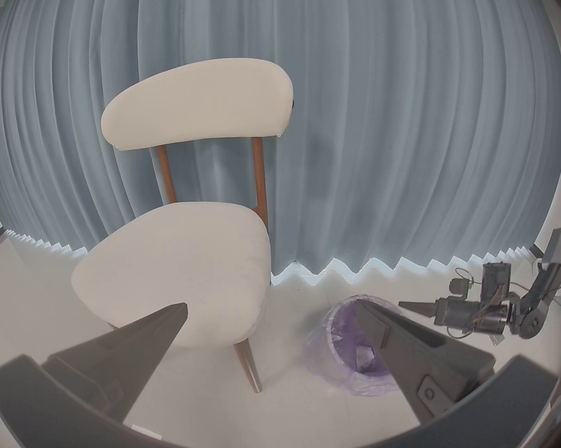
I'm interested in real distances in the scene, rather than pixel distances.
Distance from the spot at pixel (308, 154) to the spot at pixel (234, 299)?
Around 51.7 cm
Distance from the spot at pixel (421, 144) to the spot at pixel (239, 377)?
Around 102.4 cm
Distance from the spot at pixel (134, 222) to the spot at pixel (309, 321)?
Around 66.3 cm
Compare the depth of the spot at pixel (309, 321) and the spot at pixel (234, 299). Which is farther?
The spot at pixel (309, 321)
